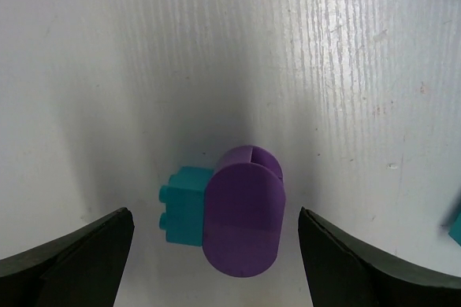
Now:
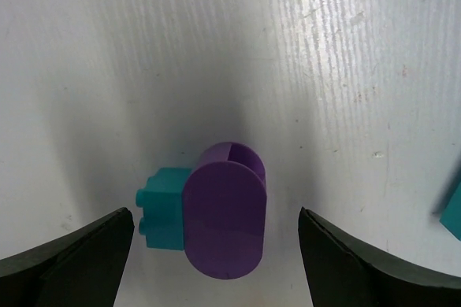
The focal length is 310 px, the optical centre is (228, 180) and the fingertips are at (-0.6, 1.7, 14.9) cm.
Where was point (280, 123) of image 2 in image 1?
[301, 131]
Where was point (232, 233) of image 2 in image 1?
[250, 231]
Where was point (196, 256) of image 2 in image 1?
[213, 252]
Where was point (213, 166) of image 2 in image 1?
[237, 167]
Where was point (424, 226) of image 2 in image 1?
[433, 237]
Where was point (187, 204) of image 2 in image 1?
[209, 201]
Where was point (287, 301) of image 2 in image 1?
[294, 303]
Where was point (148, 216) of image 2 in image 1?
[170, 212]
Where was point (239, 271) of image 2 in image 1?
[254, 270]
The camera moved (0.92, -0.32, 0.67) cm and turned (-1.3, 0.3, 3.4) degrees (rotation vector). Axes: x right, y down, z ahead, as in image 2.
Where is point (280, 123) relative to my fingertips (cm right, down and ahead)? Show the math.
In image 1: (301, 131)
Lens distortion: small
Corrected for the turn = (301, 131) rotated by (1.3, -0.3, -3.4) degrees = (296, 120)
Disparity in x = 296 - 280 = 16 px
Pixels from centre = 296 - 228 = 68 px
Depth = (focal length * move right - pixels from centre * move ahead) / disparity = (310 * 0.92 - 68 * 0.67) / 16 = (285.2 - 45.56) / 16 = 239.64 / 16 = 15.0 cm
Right of the camera = (x - centre x) * depth / focal length = (280 - 228) * 15.0 / 310 = 2.5 cm
Down from the camera = (y - centre y) * depth / focal length = (123 - 180) * 15.0 / 310 = -2.8 cm
From the fingertips = (right, down, depth) - fingertips = (2.5, -2.8, 15.0) - (-0.6, 1.7, 14.9) = (3.1, -4.5, 0.1) cm
Would the fingertips close on that exact spot? no
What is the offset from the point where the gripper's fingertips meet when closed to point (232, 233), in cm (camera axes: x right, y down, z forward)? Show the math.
In image 1: (250, 231)
Lens distortion: small
Corrected for the turn = (250, 231) rotated by (1.3, -0.3, -3.4) degrees = (251, 222)
Disparity in x = 251 - 232 = 19 px
Pixels from centre = 251 - 228 = 23 px
Depth = (focal length * move right - pixels from centre * move ahead) / disparity = (310 * 0.92 - 23 * 0.67) / 19 = (285.2 - 15.41) / 19 = 269.79 / 19 = 14.2 cm
Right of the camera = (x - centre x) * depth / focal length = (232 - 228) * 14.2 / 310 = 0.2 cm
Down from the camera = (y - centre y) * depth / focal length = (233 - 180) * 14.2 / 310 = 2.4 cm
From the fingertips = (right, down, depth) - fingertips = (0.2, 2.4, 14.2) - (-0.6, 1.7, 14.9) = (0.8, 0.7, -0.7) cm
Would the fingertips close on that exact spot? yes
